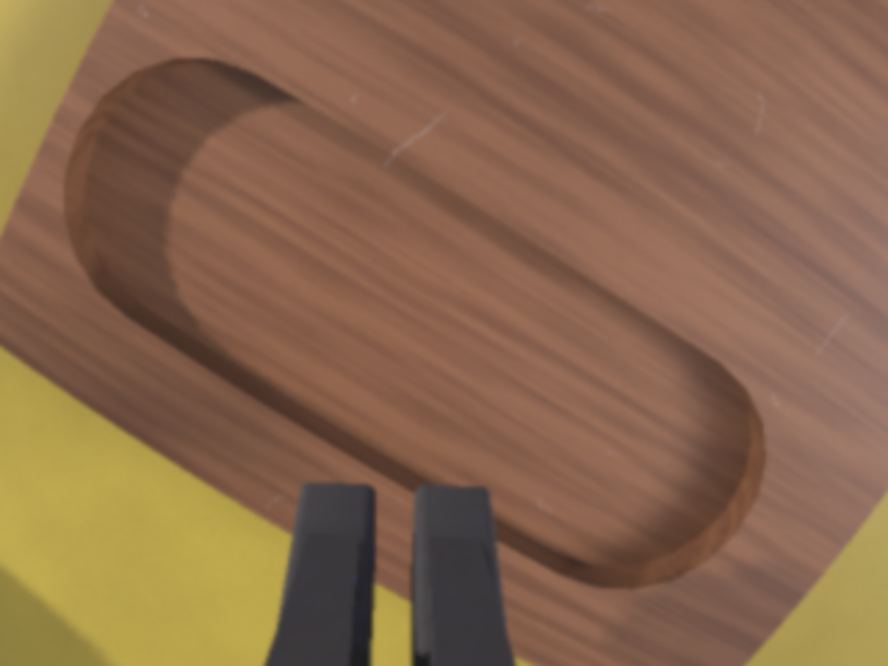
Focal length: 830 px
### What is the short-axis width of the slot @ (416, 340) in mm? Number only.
44

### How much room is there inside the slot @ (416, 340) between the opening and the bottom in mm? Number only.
8

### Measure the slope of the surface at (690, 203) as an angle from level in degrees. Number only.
0

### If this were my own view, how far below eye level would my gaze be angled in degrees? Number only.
76

